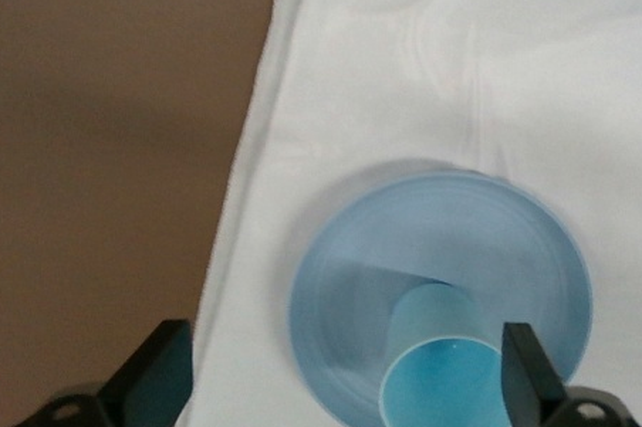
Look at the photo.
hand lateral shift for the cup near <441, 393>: Right 5 cm.
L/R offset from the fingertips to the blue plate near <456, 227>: Right 6 cm.
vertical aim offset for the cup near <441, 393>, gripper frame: Down 11 cm.
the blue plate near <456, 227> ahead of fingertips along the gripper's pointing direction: 20 cm.
